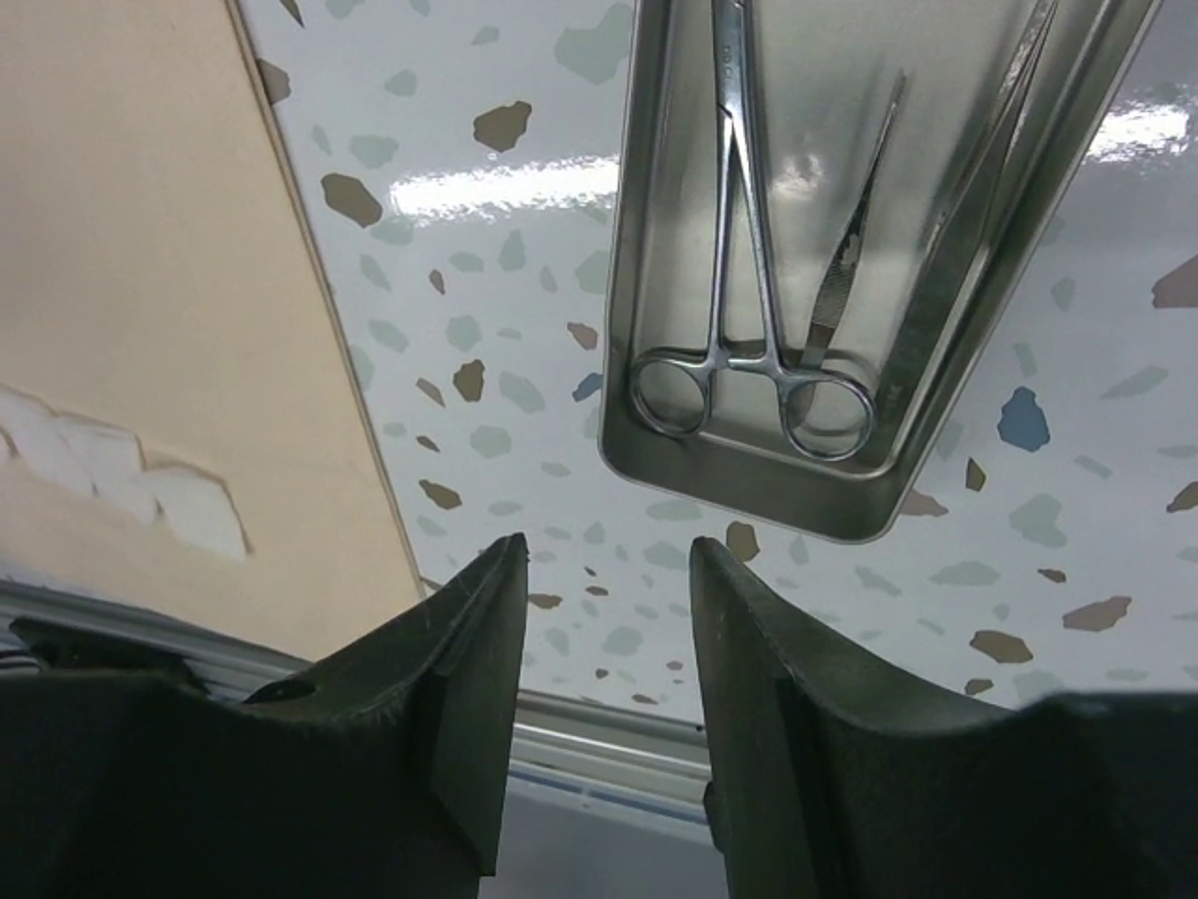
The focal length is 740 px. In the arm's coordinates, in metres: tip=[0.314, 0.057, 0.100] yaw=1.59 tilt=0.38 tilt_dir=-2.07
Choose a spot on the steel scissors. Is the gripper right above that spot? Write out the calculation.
Steel scissors: at (796, 383)
Going straight down, the gripper lands at: (710, 339)
Gap right in the image ≈ 0.026 m
Gap up in the image ≈ -0.008 m
Image right, in the arm's axes = (cos(yaw), sin(yaw)) = (cos(1.59), sin(1.59)) = (-0.019, 1.000)
Image up, in the arm's axes = (-sin(yaw), cos(yaw)) = (-1.000, -0.019)
Move = gap right * image right + gap up * image up = 0.026 * (-0.019, 1.000) + (-0.008) * (-1.000, -0.019) = (0.008, 0.026) m
New position = tip + move = (0.314, 0.057) + (0.008, 0.026) = (0.322, 0.083) m
Length of the move = sqrt(0.008^2 + 0.026^2) = 0.027 m
Lined up (within 0.02 m)? 0.027 >= 0.02, so no
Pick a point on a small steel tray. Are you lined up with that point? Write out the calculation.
Small steel tray: at (830, 55)
Going straight down, the gripper lands at: (710, 339)
Gap right in the image ≈ 0.020 m
Gap up in the image ≈ 0.076 m
Image right, in the arm's axes = (cos(yaw), sin(yaw)) = (cos(1.59), sin(1.59)) = (-0.019, 1.000)
Image up, in the arm's axes = (-sin(yaw), cos(yaw)) = (-1.000, -0.019)
Move = gap right * image right + gap up * image up = 0.020 * (-0.019, 1.000) + 0.076 * (-1.000, -0.019) = (-0.076, 0.019) m
New position = tip + move = (0.314, 0.057) + (-0.076, 0.019) = (0.238, 0.076) m
Length of the move = sqrt((-0.076)^2 + 0.019^2) = 0.078 m
Lined up (within 0.02 m)? 0.078 >= 0.02, so no
